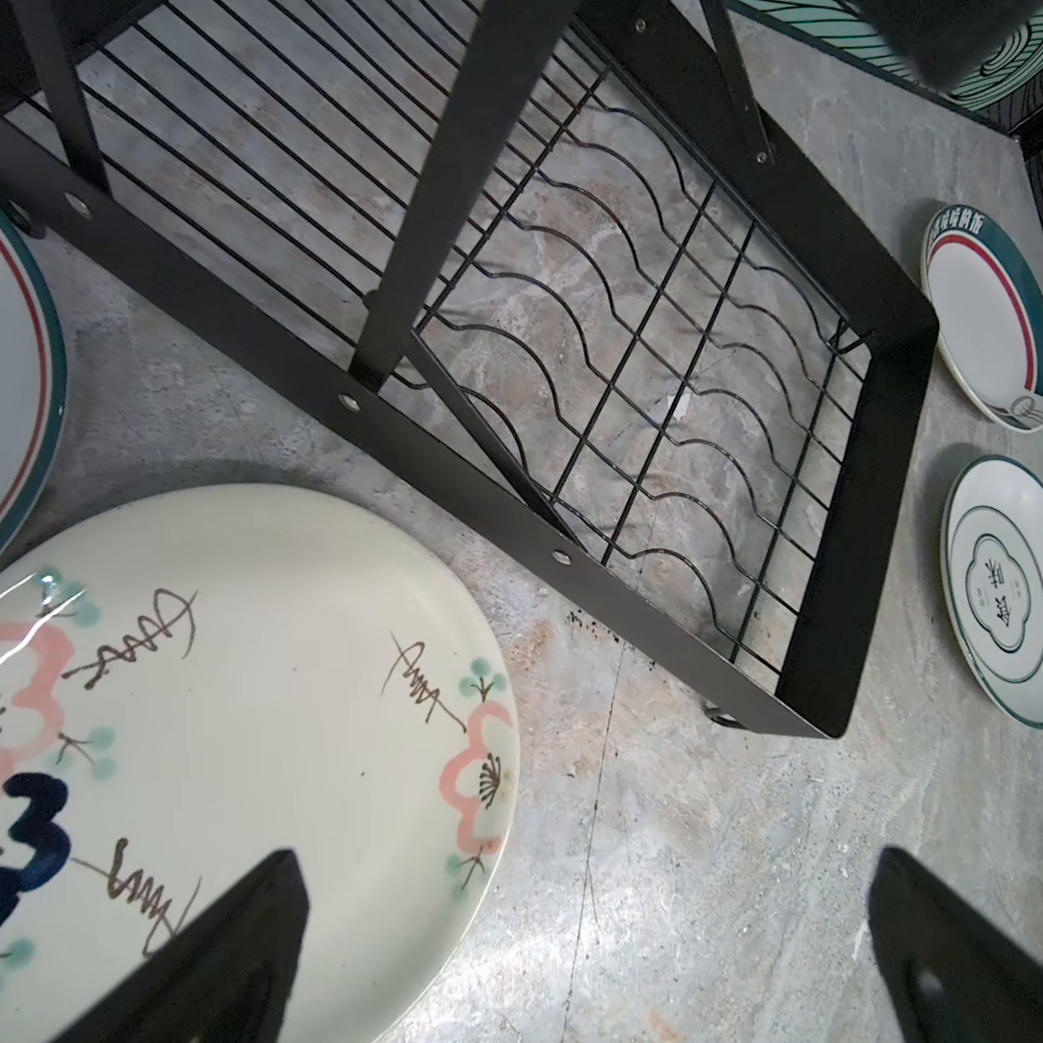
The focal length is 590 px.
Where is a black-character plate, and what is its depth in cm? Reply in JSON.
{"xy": [1018, 589], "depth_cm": 49.6}
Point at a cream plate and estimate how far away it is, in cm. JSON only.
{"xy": [196, 726], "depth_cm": 21.6}
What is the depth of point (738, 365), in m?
0.378
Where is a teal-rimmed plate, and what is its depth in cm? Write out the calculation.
Pixel: (995, 317)
Opposite edges: (951, 204), (1028, 431)
Apparent span = sqrt((1028 - 951)^2 + (431 - 204)^2) = 240 px
Real span ≈ 20.2 cm
Distance = focal length * real span / apparent span = 590 * 20.2 / 240 = 49.7 cm
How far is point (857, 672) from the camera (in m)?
0.281
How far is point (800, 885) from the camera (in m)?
0.333
